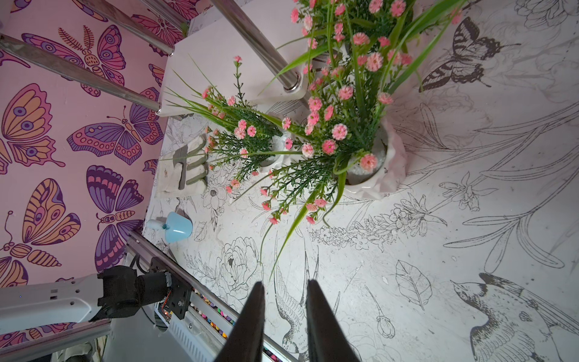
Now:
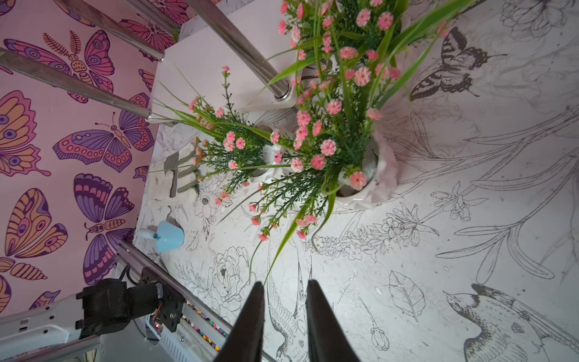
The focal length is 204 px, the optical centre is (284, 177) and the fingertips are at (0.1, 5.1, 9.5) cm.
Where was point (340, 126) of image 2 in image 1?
[350, 112]
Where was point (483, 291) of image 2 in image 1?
[491, 280]
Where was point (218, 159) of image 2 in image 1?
[229, 148]
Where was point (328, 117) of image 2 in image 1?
[339, 104]
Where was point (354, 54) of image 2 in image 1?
[366, 40]
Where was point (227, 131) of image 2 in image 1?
[238, 120]
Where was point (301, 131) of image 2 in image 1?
[313, 116]
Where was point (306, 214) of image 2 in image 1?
[316, 198]
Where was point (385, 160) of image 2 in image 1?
[394, 148]
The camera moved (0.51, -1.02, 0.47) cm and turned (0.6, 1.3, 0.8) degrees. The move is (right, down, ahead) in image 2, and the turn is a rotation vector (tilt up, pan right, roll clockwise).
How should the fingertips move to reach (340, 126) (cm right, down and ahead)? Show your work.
In image 1: (350, 112)
Lens distortion: small
Without the rotation = (350, 112) rotated by (-0.6, -1.3, -0.8) degrees = (344, 114)
Parallax in y = 114 - 126 = -12 px
Pixels from centre = 114 - 177 = -63 px
Depth = (focal length * move down - pixels from centre * move ahead) / parallax = (204 * (-1.02) - (-63) * 0.47) / (-12) = (-208.08 - (-29.61)) / (-12) = -178.47 / (-12) = 14.9 cm
Right of the camera ~ 4.1 cm
Down from the camera ~ -3.5 cm
From the fingertips = (right, down, depth) - fingertips = (4.1, -3.5, 14.9) - (0.1, 5.1, 9.5) = (4.0, -8.6, 5.4) cm
Would the fingertips close on that exact spot? no
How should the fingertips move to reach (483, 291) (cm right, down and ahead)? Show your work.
In image 1: (491, 280)
Lens distortion: small
Without the rotation = (491, 280) rotated by (-0.6, -1.3, -0.8) degrees = (484, 278)
Parallax in y = 278 - 291 = -13 px
Pixels from centre = 278 - 177 = 101 px
Depth = (focal length * move down - pixels from centre * move ahead) / parallax = (204 * (-1.02) - 101 * 0.47) / (-13) = (-208.08 - 47.47) / (-13) = -255.55 / (-13) = 19.7 cm
Right of the camera ~ 19.4 cm
Down from the camera ~ 10.3 cm
From the fingertips = (right, down, depth) - fingertips = (19.4, 10.3, 19.7) - (0.1, 5.1, 9.5) = (19.3, 5.2, 10.2) cm
Would the fingertips close on that exact spot? no
